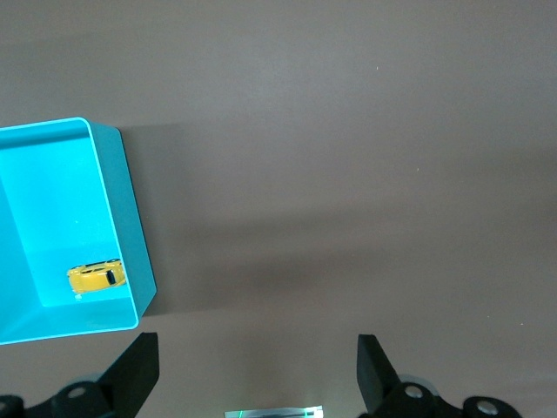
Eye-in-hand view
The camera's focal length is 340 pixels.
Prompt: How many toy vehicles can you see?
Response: One

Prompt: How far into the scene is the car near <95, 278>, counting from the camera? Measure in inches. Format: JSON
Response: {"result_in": 22.6}

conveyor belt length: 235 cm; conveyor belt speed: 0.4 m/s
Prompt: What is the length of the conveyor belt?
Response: 235 cm

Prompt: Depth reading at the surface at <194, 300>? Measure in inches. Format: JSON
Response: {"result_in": 24.5}

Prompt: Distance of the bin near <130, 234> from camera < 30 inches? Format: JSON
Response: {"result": true}

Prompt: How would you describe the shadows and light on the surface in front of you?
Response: The light is soft and fairly dim, with diffuse shadows spreading to the right of the container.

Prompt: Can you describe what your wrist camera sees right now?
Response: A bright blue open container sits at the left on a plain grey-brown surface, with a small yellow toy car inside it. Two black gripper fingers reach in from the bottom, and part of a pale, shiny object shows between them at the lower edge.

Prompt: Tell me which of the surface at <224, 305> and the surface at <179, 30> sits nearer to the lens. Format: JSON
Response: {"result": "surface at <179, 30>"}

